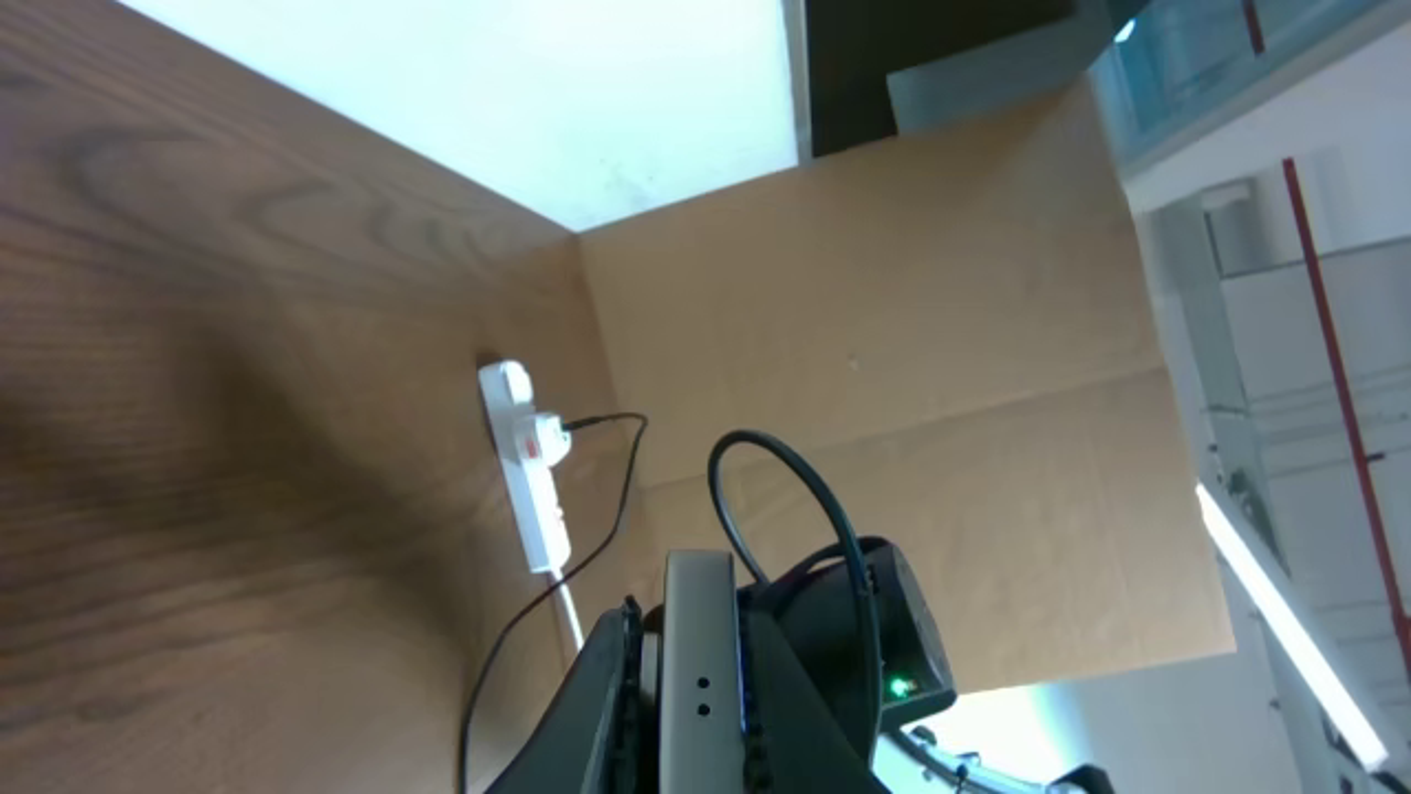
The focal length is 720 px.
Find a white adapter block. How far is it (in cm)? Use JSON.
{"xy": [532, 437], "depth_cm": 68.1}
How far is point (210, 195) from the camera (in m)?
0.417
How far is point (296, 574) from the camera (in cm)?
41.1
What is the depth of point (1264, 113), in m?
2.030
